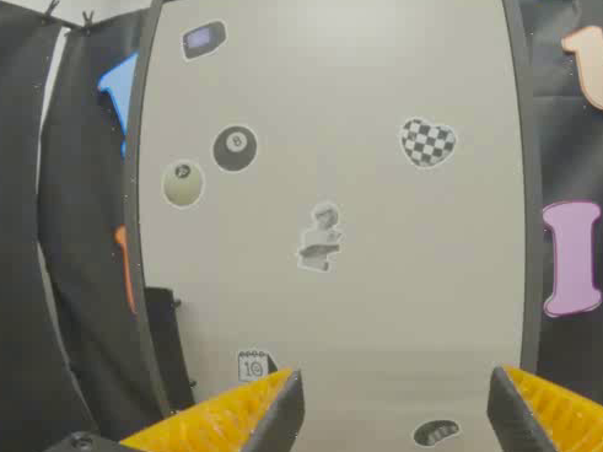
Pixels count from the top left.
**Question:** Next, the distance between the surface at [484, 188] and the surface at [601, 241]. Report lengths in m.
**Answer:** Straight line: 0.746 m.

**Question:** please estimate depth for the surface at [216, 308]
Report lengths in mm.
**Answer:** It's roughly 363 mm from the lens.

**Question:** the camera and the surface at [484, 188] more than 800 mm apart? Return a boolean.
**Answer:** false

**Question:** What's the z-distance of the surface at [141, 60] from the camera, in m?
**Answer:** Looks like 0.377 m.

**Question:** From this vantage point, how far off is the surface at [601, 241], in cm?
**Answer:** The camera is 78.4 cm from the surface at [601, 241].

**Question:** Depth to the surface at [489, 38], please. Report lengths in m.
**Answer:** 0.306 m or so.

